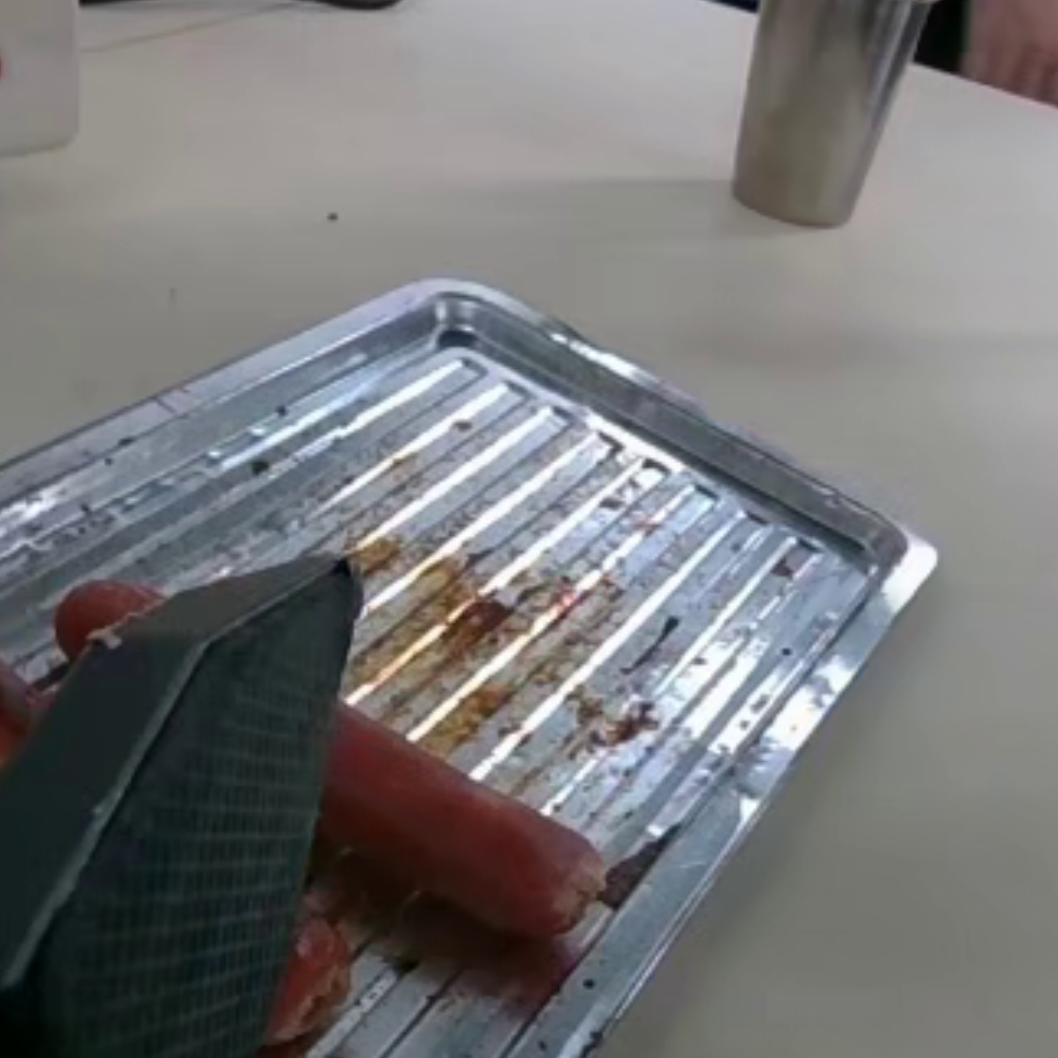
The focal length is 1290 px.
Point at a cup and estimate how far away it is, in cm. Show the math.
Position in the image: (843, 18)
Opposite edges: (752, 77), (891, 99)
Span in pixels = √((891 - 752)² + (99 - 77)²) = 141 px
True span ≈ 5.1 cm
Distance from the camera = focal length · true span / span in pixels = 1290 · 5.1 / 141 = 46.7 cm
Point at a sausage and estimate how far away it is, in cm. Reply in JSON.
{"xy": [463, 843], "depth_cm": 18.4}
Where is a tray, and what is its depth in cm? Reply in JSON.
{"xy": [623, 607], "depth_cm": 25.3}
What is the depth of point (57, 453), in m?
0.245
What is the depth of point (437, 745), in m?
0.212
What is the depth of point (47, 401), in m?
0.269
